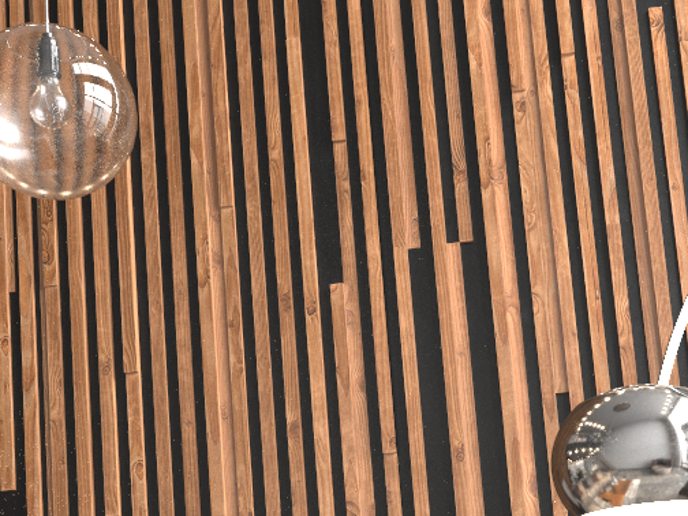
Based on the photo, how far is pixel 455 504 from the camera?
3.61 metres

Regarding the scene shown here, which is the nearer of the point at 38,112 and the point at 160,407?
the point at 38,112

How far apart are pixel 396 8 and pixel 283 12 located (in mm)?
379

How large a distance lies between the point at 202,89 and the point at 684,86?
1.57 metres

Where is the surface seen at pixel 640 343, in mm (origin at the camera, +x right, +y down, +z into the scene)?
(922, 256, 3687)

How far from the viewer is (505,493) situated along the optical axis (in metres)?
3.59

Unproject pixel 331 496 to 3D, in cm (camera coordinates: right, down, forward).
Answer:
(-5, 73, 365)

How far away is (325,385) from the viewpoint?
3807mm

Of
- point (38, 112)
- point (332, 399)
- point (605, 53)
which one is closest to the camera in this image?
point (38, 112)

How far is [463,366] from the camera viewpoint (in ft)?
12.3

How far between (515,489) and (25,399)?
160 centimetres

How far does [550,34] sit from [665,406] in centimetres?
239

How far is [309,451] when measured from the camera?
374cm

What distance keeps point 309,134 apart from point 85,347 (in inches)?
39.5

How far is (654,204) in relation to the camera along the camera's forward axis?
380 cm

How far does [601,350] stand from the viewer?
145 inches

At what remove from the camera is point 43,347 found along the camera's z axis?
399 cm

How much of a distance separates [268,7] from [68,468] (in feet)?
5.43

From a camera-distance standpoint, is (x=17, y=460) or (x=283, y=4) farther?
(x=283, y=4)

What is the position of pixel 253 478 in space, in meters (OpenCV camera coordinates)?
(-0.29, 0.69, 3.74)

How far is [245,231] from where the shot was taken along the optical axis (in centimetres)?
403

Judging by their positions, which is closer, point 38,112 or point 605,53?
point 38,112

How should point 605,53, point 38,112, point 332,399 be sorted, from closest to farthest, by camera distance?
1. point 38,112
2. point 332,399
3. point 605,53
